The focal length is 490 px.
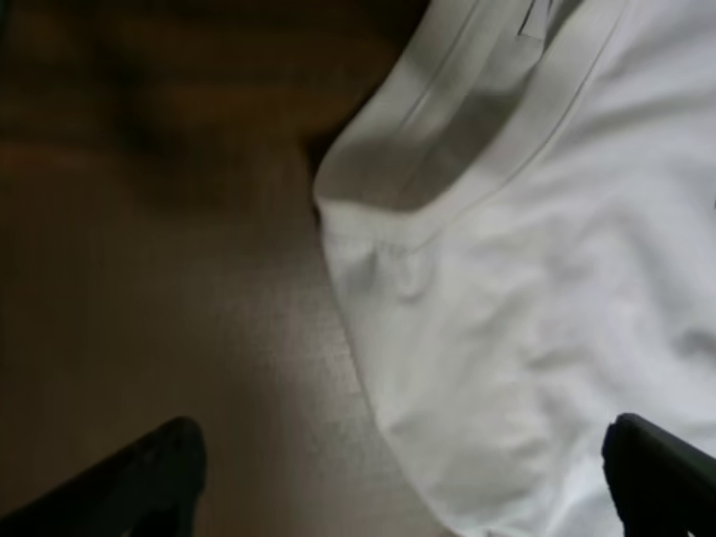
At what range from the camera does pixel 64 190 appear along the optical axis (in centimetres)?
14.4

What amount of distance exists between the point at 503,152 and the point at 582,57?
0.038 m

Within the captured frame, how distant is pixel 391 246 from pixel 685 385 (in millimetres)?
154

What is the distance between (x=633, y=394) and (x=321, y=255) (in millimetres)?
150

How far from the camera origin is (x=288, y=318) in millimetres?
168

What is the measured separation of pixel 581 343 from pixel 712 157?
0.276 ft

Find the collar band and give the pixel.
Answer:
(446,134)

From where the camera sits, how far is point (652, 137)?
0.158 metres

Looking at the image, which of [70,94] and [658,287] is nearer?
[70,94]

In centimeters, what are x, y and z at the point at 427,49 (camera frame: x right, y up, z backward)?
(2.0, 6.4, -14.0)

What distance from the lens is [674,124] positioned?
6.16 inches

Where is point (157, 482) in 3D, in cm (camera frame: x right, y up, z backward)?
(-3.2, -3.5, -8.2)

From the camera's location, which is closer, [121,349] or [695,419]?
[121,349]

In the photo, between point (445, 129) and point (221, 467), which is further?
point (221, 467)

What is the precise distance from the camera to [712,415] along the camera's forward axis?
21.2 cm

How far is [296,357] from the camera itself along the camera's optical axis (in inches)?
6.84

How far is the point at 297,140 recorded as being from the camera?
0.480ft

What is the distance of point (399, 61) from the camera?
0.462ft
